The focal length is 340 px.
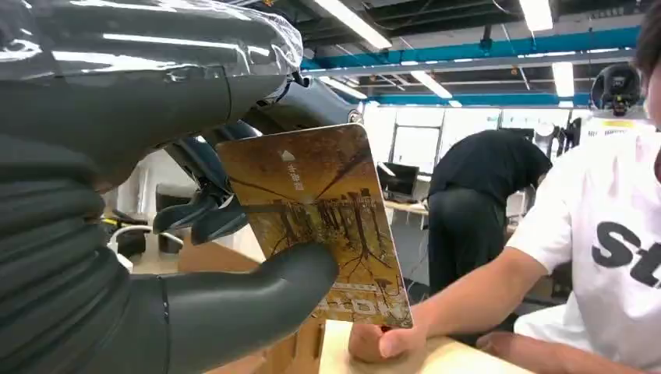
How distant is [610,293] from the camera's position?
469 millimetres

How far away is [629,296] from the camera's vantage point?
454 millimetres

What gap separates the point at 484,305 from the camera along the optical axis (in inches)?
18.55

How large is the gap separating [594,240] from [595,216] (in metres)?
0.035

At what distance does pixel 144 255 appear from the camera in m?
0.658

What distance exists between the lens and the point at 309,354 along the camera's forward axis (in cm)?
24.2

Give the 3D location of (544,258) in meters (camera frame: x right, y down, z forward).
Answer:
(0.319, 0.106, 0.506)

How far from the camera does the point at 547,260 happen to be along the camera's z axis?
19.90 inches

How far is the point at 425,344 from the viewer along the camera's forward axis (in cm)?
42.8

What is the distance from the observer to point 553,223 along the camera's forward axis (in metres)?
0.515

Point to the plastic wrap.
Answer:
(156, 35)

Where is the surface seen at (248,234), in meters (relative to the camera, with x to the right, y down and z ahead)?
(-0.129, 0.068, 0.492)
